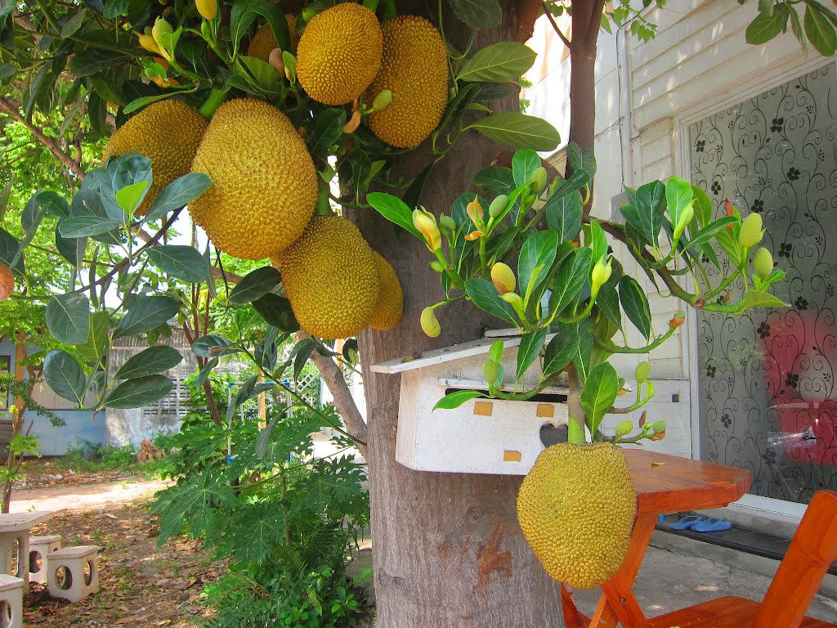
please estimate depth for the pair of sandals Answer: 4.01 meters.
Could you estimate how far the orange varnished table top is from the camera? Answer: 2.15 meters.
How far away does the spot at pixel x=713, y=129 sit from the point where this was shot? Answer: 4.20 meters.
the depth at the spot at pixel x=716, y=422? Answer: 4.18 meters.
How far does the camera sit from the spot at pixel x=713, y=364? Answer: 4.20 meters.
Where along the depth axis is the spot at pixel x=812, y=428, counting from the camera? Answer: 3.65 meters.
Let me check the distance from the pair of sandals at pixel x=701, y=524 to the spot at pixel x=812, y=428. Answer: 0.64 meters.
